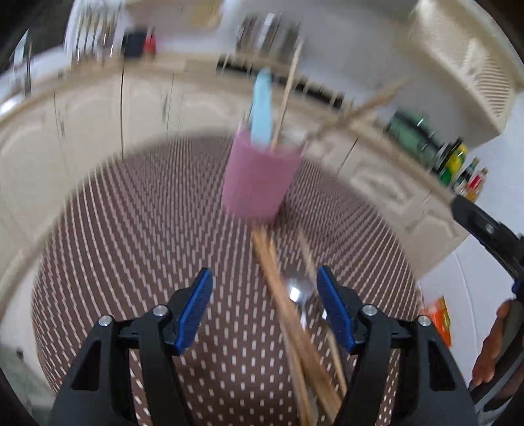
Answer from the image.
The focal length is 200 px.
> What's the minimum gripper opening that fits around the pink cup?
7.8 cm
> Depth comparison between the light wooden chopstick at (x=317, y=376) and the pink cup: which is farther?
the pink cup
